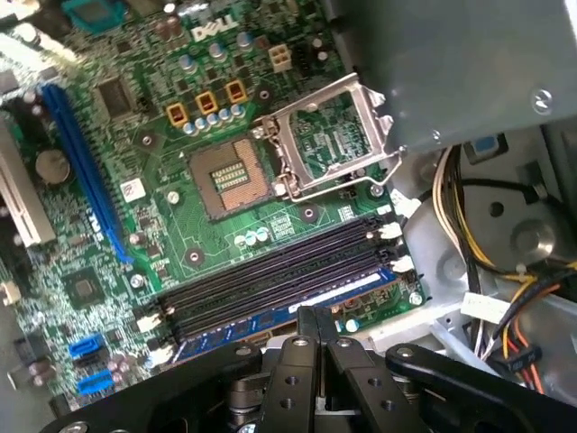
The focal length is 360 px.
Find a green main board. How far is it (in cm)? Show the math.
Pixel: (187, 244)
Opposite edges: (76, 31), (230, 265)
Size in the image = sqrt((230 - 76)^2 + (265 - 31)^2) = 280 px
Physical size ≈ 16.4 cm
Distance = focal length * physical size / size in the image = 360 * 16.4 / 280 = 21.1 cm
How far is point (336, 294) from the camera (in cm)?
19.4
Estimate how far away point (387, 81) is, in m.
0.178
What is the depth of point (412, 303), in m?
0.223
